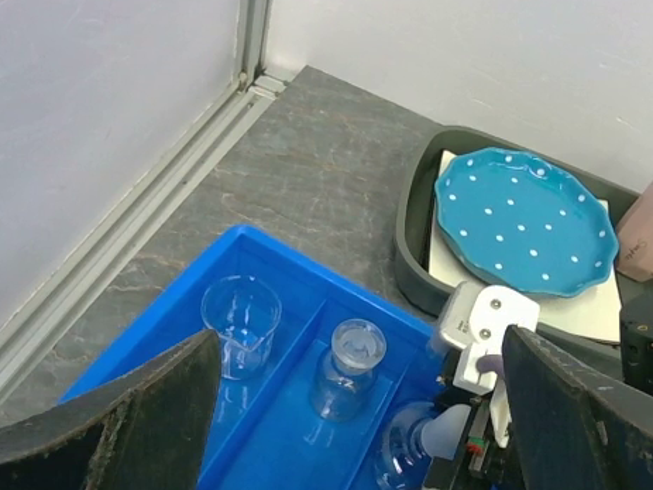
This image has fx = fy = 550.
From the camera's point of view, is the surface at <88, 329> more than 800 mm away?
no
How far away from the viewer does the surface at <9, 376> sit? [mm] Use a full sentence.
The estimated depth of the surface at <9, 376> from the camera is 432 mm.
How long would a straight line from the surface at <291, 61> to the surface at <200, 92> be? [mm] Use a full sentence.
From the surface at <291, 61> to the surface at <200, 92> it is 155 mm.
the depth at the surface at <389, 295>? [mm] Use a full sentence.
The camera sees the surface at <389, 295> at a depth of 537 mm.
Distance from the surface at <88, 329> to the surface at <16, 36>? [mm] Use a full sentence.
The vector from the surface at <16, 36> to the surface at <88, 329> has a length of 217 mm.
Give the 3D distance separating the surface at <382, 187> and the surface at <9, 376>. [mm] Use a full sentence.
distance from the surface at <382, 187> to the surface at <9, 376> is roughly 406 mm
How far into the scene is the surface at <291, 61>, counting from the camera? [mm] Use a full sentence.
Relative to the camera, the surface at <291, 61> sits at a depth of 775 mm.
